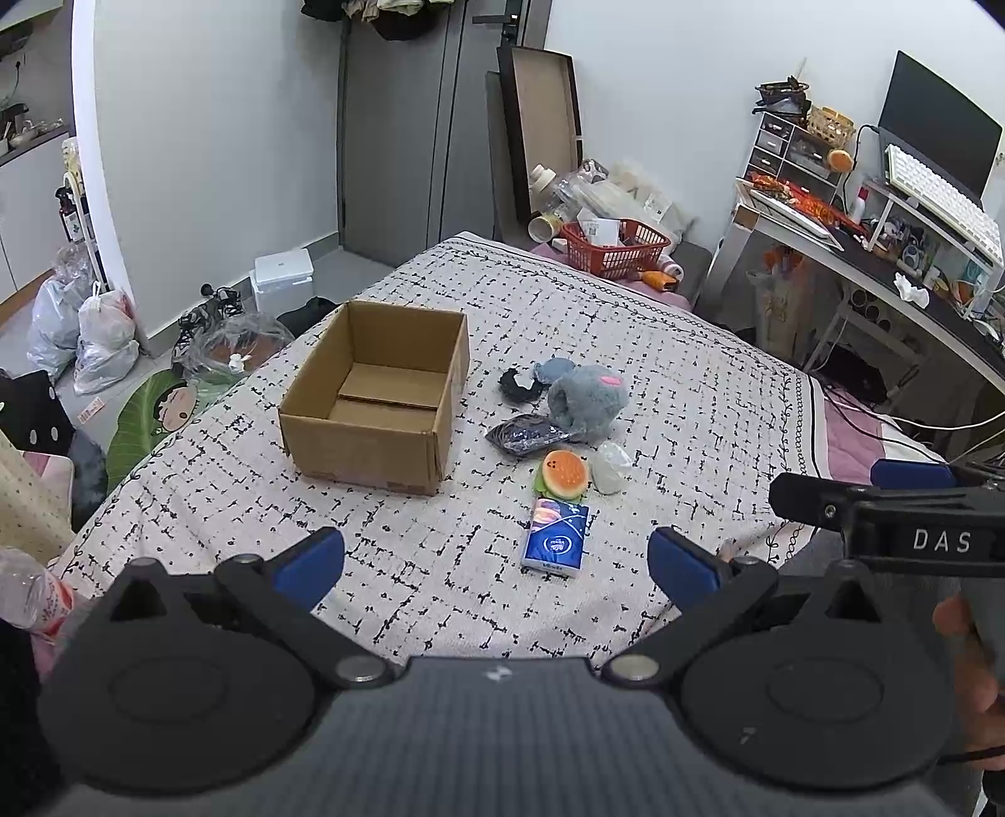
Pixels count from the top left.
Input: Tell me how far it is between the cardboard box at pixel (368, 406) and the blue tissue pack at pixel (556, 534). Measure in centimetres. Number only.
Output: 26.7
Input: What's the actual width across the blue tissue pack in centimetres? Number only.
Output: 5.0
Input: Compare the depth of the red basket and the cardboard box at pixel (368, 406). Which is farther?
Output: red basket
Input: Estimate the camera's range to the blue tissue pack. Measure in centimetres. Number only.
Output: 41.2
